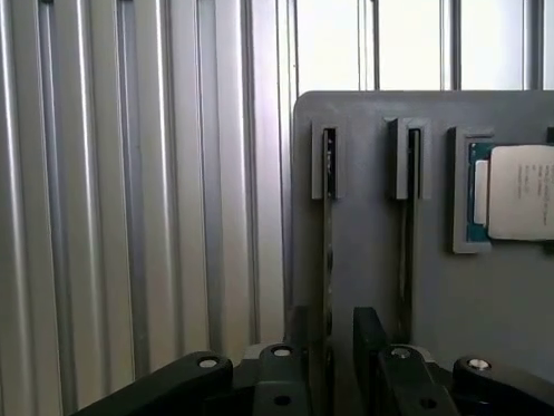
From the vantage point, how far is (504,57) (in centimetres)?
20.4

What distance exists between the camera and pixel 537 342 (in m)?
0.21

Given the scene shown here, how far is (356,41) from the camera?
0.688 ft

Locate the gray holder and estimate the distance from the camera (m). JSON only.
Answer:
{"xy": [497, 312], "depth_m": 0.208}

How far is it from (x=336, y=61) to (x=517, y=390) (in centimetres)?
16.5

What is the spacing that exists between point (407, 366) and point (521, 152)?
13.1cm

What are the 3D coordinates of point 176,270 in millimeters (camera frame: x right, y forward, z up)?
(-51, 227, -32)

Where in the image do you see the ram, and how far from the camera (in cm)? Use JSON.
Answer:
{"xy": [329, 235], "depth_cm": 20.7}

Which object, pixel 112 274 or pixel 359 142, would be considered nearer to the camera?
pixel 359 142

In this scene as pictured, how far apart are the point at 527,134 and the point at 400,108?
61mm

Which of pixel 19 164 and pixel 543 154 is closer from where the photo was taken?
pixel 543 154

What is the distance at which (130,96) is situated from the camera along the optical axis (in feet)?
0.73

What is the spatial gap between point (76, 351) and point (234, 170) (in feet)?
0.41

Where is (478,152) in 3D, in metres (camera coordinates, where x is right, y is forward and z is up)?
(0.090, 0.192, 0.025)

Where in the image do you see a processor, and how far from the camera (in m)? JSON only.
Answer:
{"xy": [527, 191], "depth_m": 0.189}

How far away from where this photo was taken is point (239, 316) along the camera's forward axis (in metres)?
0.23

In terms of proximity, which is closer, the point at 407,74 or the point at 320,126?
the point at 320,126

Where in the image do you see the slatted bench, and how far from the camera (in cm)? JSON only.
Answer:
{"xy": [108, 202], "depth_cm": 22.7}

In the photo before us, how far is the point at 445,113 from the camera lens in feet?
0.66

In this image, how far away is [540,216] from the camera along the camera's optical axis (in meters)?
0.19

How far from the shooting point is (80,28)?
0.22 metres
